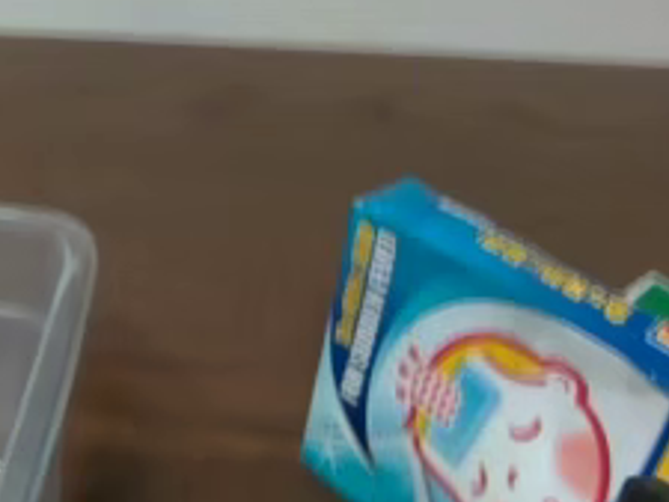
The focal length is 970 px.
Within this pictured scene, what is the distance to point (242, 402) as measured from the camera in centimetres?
35.3

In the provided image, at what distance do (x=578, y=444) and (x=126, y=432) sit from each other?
0.153m

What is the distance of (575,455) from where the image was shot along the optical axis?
0.255 metres

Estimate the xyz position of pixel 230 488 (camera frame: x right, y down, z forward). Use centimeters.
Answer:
(-3.5, 7.8, 32.0)

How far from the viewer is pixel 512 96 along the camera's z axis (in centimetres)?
59.2

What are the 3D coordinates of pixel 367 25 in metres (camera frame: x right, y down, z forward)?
(0.018, -0.141, 0.613)

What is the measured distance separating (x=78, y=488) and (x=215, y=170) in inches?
8.32

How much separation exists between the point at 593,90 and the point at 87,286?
434 mm

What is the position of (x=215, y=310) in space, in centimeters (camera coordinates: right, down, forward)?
(-4.9, 2.4, 39.4)

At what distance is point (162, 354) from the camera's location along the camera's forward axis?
368 mm

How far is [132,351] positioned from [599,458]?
0.181 m

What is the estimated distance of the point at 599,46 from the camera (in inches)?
24.95

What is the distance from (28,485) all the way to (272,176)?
1.008 ft

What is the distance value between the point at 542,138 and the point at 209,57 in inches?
7.86

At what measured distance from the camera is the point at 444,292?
26.7 centimetres

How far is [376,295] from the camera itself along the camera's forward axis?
28.4cm

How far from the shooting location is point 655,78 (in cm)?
63.3

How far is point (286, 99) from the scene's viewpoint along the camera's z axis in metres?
0.558
